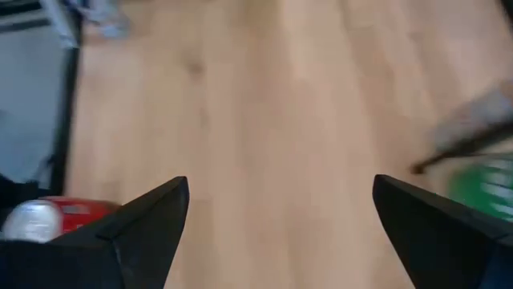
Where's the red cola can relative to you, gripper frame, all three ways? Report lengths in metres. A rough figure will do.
Left by 0.22 meters, down by 0.10 meters and forward by 0.12 meters
